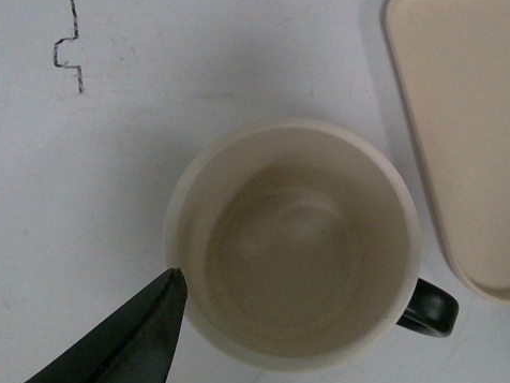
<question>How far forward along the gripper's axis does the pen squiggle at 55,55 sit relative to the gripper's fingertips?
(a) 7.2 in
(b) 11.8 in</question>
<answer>a</answer>
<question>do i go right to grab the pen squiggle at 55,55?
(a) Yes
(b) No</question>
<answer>b</answer>
